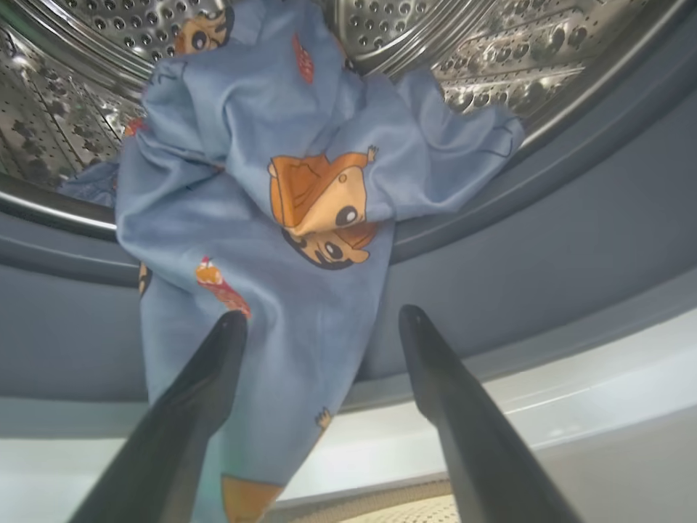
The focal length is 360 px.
Camera-to-grey-blue seal at <594, 217> range (mm)? Roughly is fine. Say it as you would aloud.
one hundred sixteen millimetres
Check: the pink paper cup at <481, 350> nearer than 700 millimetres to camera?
no pink paper cup visible
Camera-to-steel drum at <507, 43> range (mm)? Roughly is fine. Say it as you would aloud.
three hundred eleven millimetres
What's the as-the-crow-flies distance from pixel <470, 287> to pixel <535, 274> (mm)? Roughly is fine. Say it as you would aloud.
twenty-two millimetres
